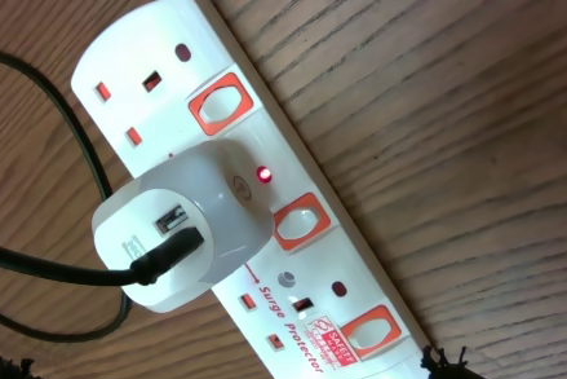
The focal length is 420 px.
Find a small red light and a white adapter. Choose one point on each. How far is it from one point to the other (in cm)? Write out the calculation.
Small red light: pixel (265, 175), depth ~ 16.1 cm
White adapter: pixel (195, 192), depth ~ 13.7 cm
Offset across the image ~ 2.6 cm
Depth offset = 16.1 - 13.7 = 2.4 cm
Straight-line distance = sqrt(offset across the image**2 + depth offset**2) = sqrt(2.6**2 + 2.4**2) = 3.5 cm
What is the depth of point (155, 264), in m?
0.124
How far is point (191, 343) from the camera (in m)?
0.243
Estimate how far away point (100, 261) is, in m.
0.245
